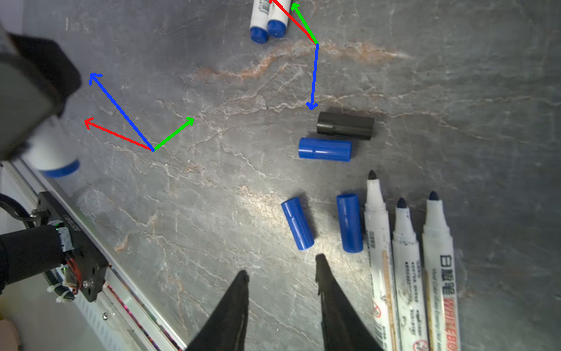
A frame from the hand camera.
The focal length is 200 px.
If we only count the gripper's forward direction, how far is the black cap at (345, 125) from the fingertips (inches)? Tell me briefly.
2.3 inches from the fingertips.

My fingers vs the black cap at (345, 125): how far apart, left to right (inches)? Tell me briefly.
Around 1.6 inches to the right.

